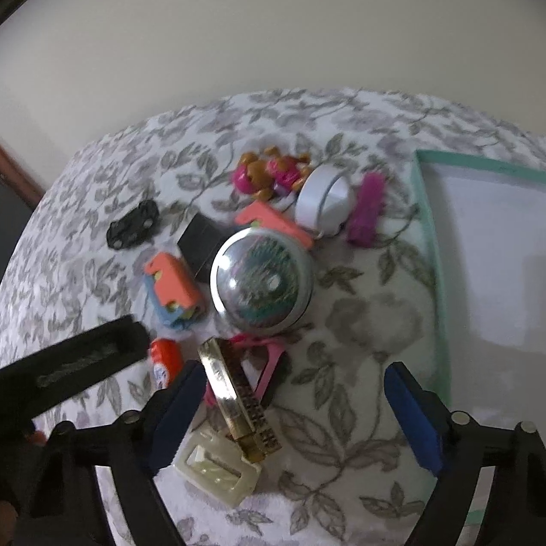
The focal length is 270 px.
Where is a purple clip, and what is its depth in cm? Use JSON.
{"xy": [367, 209], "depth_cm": 20.7}
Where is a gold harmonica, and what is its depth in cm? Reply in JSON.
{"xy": [239, 399], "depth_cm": 14.0}
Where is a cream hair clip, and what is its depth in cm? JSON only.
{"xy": [215, 464], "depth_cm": 14.2}
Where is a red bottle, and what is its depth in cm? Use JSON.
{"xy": [164, 359], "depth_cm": 17.7}
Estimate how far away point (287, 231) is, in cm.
19.9
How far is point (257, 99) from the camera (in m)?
0.34
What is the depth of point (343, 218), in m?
0.21
